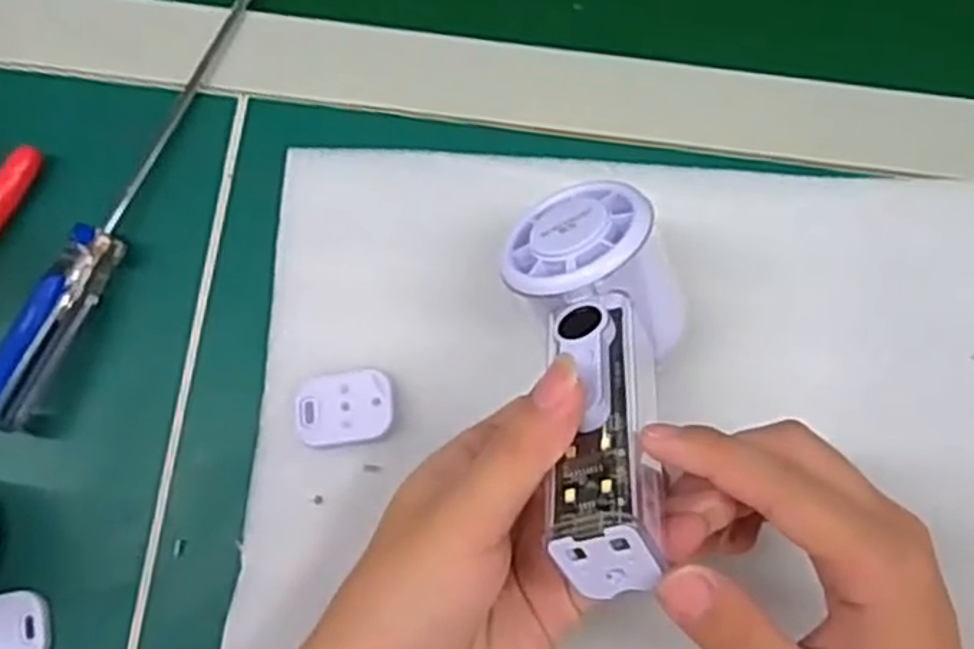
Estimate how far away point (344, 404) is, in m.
0.349
